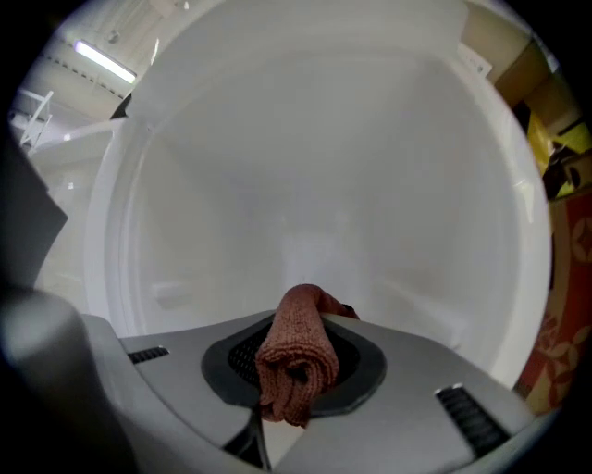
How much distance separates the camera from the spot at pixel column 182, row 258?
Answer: approx. 13.0 cm
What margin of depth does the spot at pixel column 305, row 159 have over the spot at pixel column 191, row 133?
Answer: approx. 5.3 cm
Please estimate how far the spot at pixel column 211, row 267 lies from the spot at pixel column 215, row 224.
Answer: approx. 5.5 cm
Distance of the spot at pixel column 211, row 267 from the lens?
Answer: approx. 15.9 cm
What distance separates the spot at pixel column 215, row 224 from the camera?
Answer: approx. 16.4 cm
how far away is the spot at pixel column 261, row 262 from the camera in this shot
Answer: approx. 21.1 cm
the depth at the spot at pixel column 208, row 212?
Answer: approx. 15.4 cm
